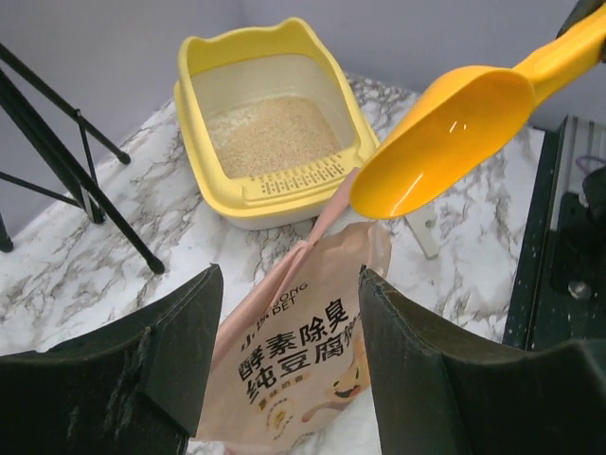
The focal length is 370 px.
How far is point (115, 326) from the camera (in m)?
0.090
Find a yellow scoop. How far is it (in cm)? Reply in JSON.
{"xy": [474, 108], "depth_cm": 21.6}
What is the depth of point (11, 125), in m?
0.491
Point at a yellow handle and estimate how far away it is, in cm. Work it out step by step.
Position in the image: (554, 65)
Edges: (559, 37), (583, 73)
Size in the image = sqrt((583 - 559)**2 + (73 - 37)**2) = 43 px
Actual size ~ 2.5 cm
Depth = focal length * actual size / size in the image = 370 * 2.5 / 43 = 21.5 cm
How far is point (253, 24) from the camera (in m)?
0.890
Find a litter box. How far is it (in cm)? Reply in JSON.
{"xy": [272, 78], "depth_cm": 72.9}
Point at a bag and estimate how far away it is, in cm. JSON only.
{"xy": [289, 367], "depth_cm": 29.9}
